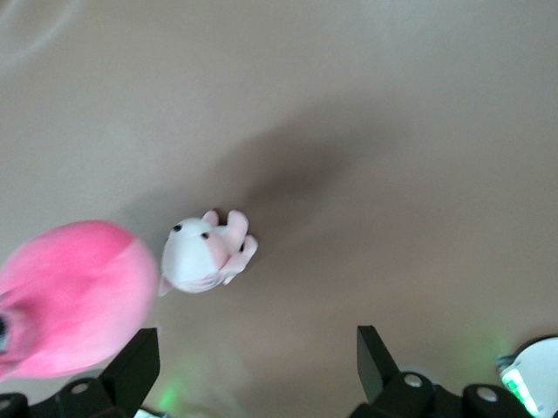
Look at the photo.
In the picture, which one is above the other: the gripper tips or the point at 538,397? The gripper tips
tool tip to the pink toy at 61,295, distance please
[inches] Approximately 10.4 inches
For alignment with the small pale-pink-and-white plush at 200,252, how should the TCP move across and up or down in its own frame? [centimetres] 10.4 centimetres to the left, 4.1 centimetres down
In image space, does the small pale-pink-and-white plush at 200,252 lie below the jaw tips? No
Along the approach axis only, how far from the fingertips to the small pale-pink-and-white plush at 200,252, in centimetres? Approximately 33.3 centimetres
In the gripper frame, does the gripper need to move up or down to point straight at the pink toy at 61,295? Down
